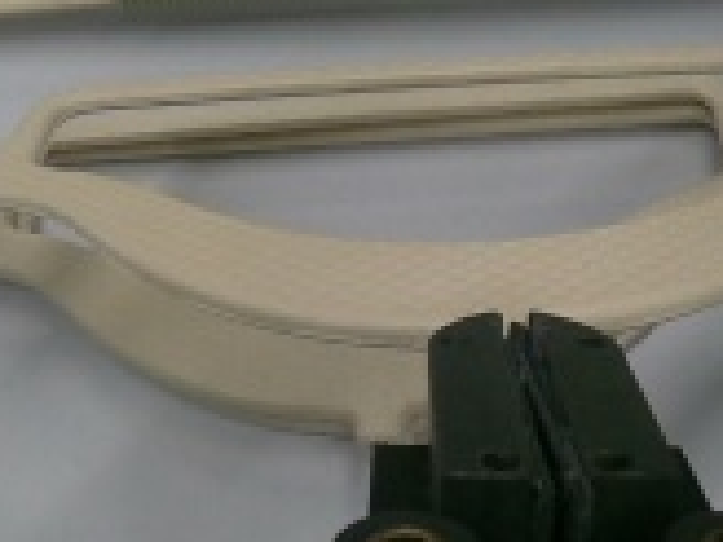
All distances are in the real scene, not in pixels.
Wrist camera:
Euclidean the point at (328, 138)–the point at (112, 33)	6.1 cm
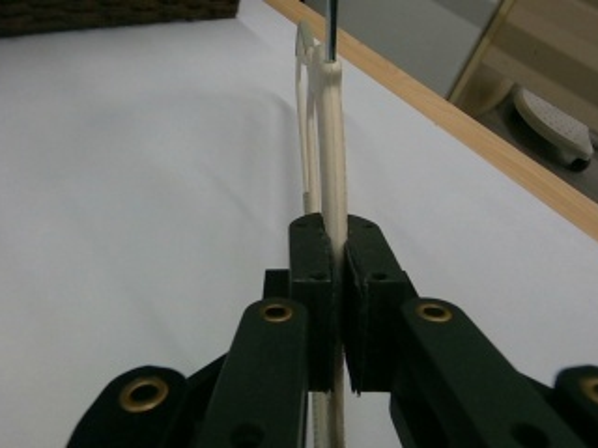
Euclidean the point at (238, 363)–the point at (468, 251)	24.8 cm
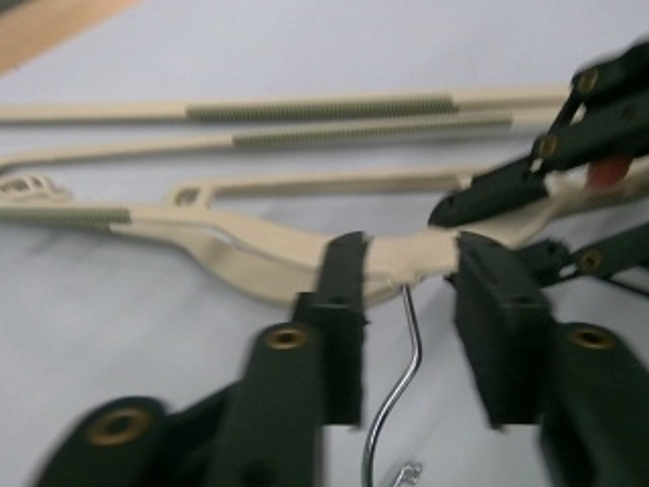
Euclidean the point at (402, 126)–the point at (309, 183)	6.5 cm
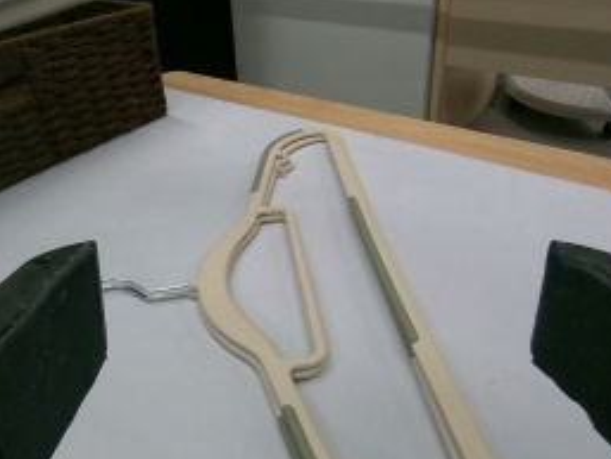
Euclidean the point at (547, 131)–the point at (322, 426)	184.3 cm
